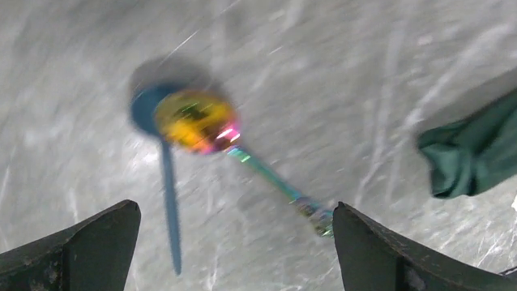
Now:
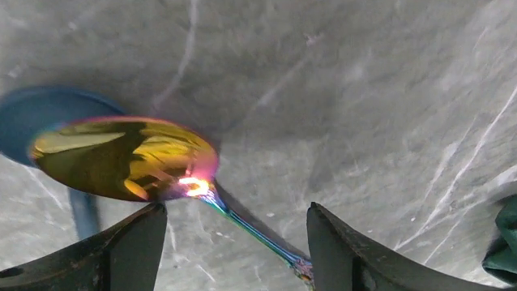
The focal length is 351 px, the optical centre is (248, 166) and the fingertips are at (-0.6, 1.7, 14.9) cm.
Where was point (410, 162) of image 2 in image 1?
[349, 114]
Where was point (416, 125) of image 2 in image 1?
[344, 89]
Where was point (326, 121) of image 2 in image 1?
[293, 94]
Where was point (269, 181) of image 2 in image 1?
[268, 136]
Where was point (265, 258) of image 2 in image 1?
[277, 199]
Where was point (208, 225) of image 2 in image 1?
[237, 174]
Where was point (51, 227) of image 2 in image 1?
[146, 184]
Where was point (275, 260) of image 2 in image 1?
[284, 201]
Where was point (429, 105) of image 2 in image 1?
[347, 77]
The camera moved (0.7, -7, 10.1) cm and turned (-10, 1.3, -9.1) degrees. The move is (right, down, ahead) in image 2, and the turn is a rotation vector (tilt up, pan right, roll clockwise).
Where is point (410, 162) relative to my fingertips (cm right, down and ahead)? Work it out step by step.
Match in image 1: (349, 114)
Lens distortion: small
With the camera's turn undone = (349, 114) rotated by (10, -1.3, 9.1) degrees = (356, 67)
Parallax in y = 67 - 162 = -95 px
Pixels from centre = 67 - 166 = -99 px
Depth = (focal length * move down - pixels from centre * move ahead) / parallax = (351 * (-7) - (-99) * 10.1) / (-95) = (-2457 - (-999.9)) / (-95) = -1457.1 / (-95) = 15.3 cm
Right of the camera = (x - centre x) * depth / focal length = (410 - 248) * 15.3 / 351 = 7.1 cm
Down from the camera = (y - centre y) * depth / focal length = (162 - 166) * 15.3 / 351 = -0.2 cm
Offset = (right, down, depth) - fingertips = (7.1, -0.2, 15.3) - (-0.6, 1.7, 14.9) = (7.7, -1.9, 0.4) cm
Would the fingertips close on that exact spot? no
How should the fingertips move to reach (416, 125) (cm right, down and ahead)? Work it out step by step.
Match in image 1: (344, 89)
Lens distortion: small
With the camera's turn undone = (344, 89) rotated by (10, -1.3, 9.1) degrees = (357, 39)
Parallax in y = 39 - 125 = -86 px
Pixels from centre = 39 - 166 = -127 px
Depth = (focal length * move down - pixels from centre * move ahead) / parallax = (351 * (-7) - (-127) * 10.1) / (-86) = (-2457 - (-1282.7)) / (-86) = -1174.3 / (-86) = 13.7 cm
Right of the camera = (x - centre x) * depth / focal length = (416 - 248) * 13.7 / 351 = 6.6 cm
Down from the camera = (y - centre y) * depth / focal length = (125 - 166) * 13.7 / 351 = -1.6 cm
Offset = (right, down, depth) - fingertips = (6.6, -1.6, 13.7) - (-0.6, 1.7, 14.9) = (7.2, -3.3, -1.2) cm
Would the fingertips close on that exact spot? no
